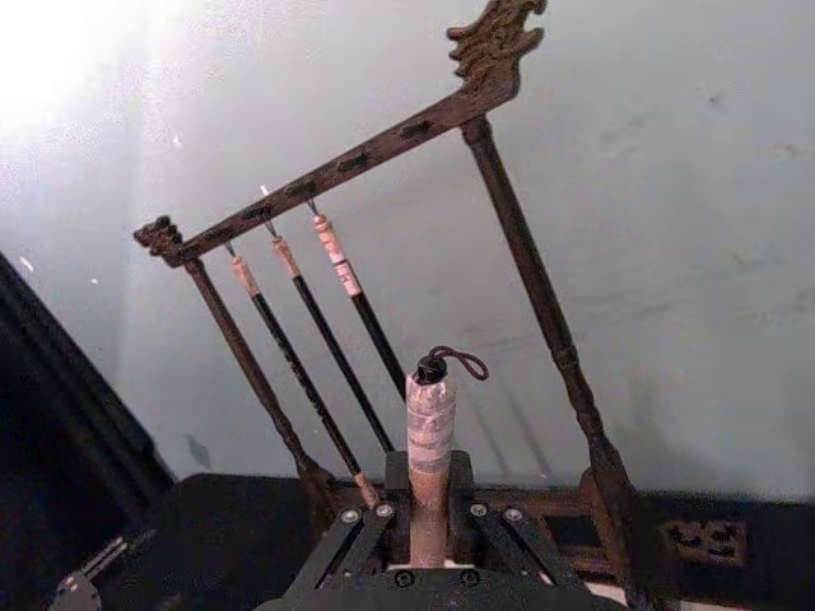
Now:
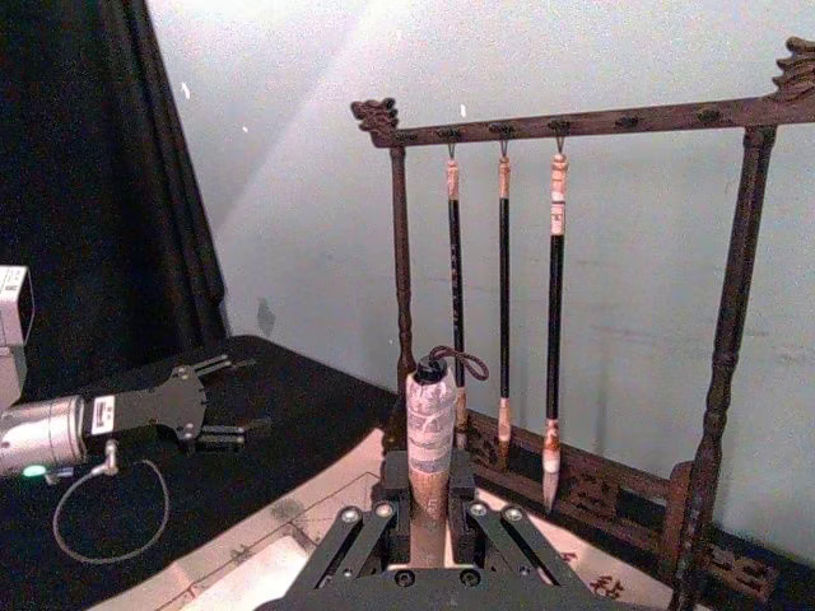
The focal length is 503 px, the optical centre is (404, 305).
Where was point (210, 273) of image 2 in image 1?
[129, 429]
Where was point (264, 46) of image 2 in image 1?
[72, 196]
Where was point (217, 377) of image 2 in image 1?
[117, 566]
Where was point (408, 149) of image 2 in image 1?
[238, 244]
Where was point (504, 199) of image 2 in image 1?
[297, 277]
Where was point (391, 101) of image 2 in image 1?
[164, 218]
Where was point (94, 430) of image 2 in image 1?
out of view
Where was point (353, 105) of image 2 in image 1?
[136, 235]
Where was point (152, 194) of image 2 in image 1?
[33, 378]
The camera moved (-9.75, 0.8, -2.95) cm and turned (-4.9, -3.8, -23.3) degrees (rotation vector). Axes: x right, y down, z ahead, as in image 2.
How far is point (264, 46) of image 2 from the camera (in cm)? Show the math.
Match in image 1: (72, 196)
Lens distortion: small
With the camera's turn undone = (72, 196) rotated by (4.9, 3.8, 23.3) degrees = (184, 39)
Parallax in x = 184 - 264 = -80 px
Pixels from centre = 184 - 404 = -220 px
Depth = (focal length * move right - pixels from centre * move ahead) / parallax = (503 * (-9.75) - (-220) * (-2.95)) / (-80) = (-4904.25 - 649) / (-80) = -5553.25 / (-80) = 69.4 cm
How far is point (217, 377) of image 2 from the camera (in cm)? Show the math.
Match in image 1: (117, 566)
Lens distortion: small
With the camera's turn undone = (117, 566) rotated by (4.9, 3.8, 23.3) degrees = (101, 389)
Parallax in x = 101 - 217 = -116 px
Pixels from centre = 101 - 404 = -303 px
Depth = (focal length * move right - pixels from centre * move ahead) / parallax = (503 * (-9.75) - (-303) * (-2.95)) / (-116) = (-4904.25 - 893.85) / (-116) = -5798.1 / (-116) = 50.0 cm
